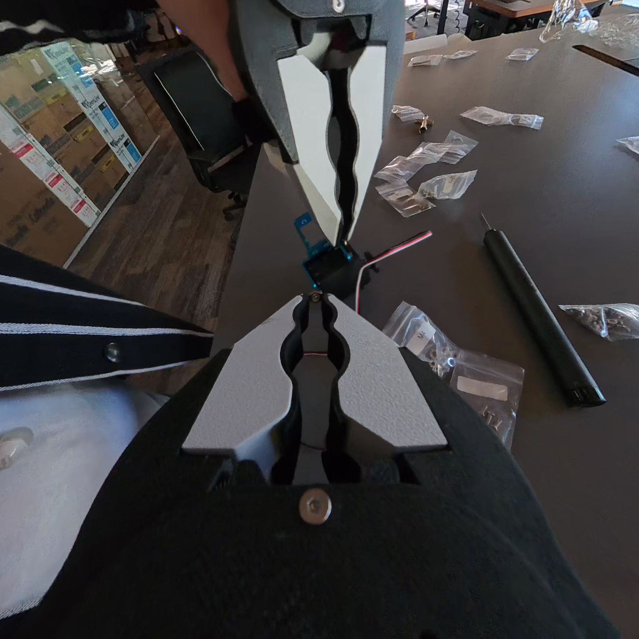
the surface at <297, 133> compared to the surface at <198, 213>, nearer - the surface at <297, 133>
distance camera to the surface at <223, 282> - 181 cm
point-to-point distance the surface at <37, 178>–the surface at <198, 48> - 159 cm
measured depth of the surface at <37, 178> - 203 cm
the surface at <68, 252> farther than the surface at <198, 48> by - 65 cm
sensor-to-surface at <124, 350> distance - 19 cm
